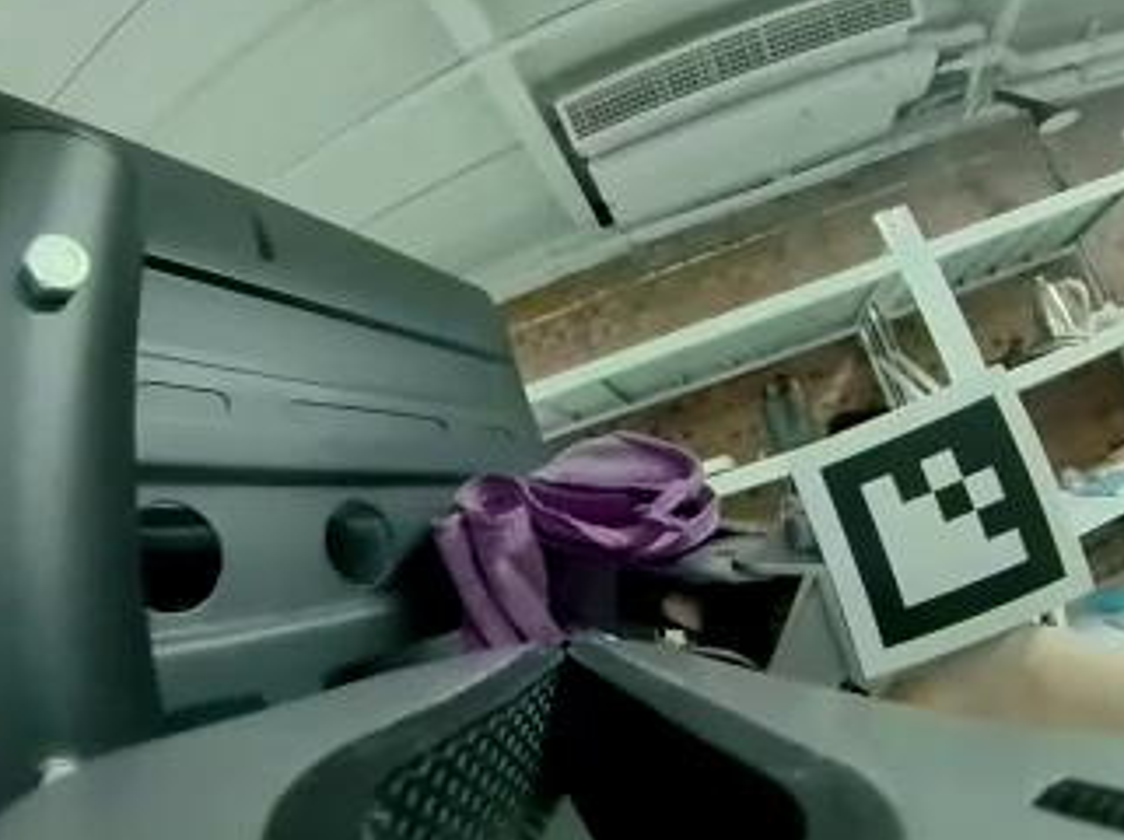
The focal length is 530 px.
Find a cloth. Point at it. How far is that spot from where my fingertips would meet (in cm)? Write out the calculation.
Where the fingertips would meet: pixel (584, 635), depth ≈ 11.0 cm
Cloth: pixel (618, 498), depth ≈ 18.0 cm
Ahead = object depth − fingertip depth = 18.0 − 11.0 = 7.0 cm
Right of the fingertips ≈ 1.6 cm
Down from the fingertips ≈ -1.6 cm
Distance = √(ahead² + right² + down²) = √(7.0² + 1.6² + (-1.6)²) = 7.4 cm
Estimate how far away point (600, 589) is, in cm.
17.9
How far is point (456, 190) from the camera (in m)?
2.127
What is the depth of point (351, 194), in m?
1.982
